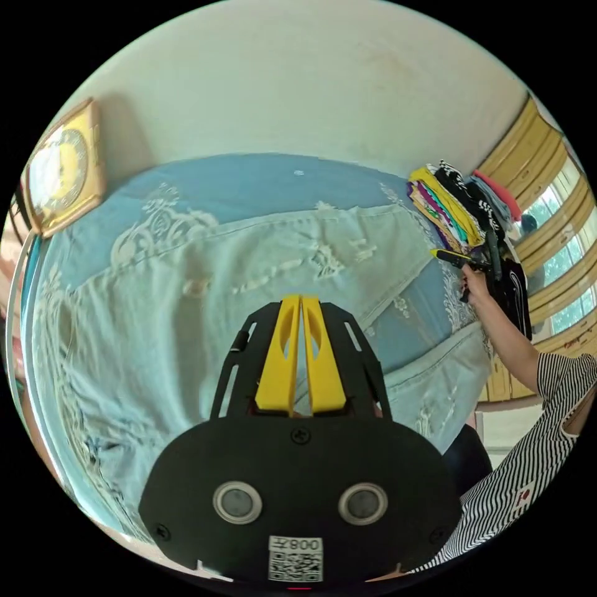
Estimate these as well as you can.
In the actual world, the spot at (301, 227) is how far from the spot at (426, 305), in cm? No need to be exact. Around 43 cm, point to point.
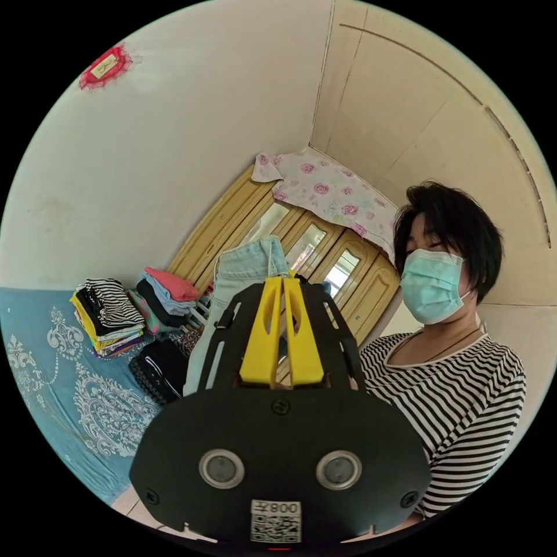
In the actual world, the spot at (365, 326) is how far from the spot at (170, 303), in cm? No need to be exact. Around 173 cm, point to point.
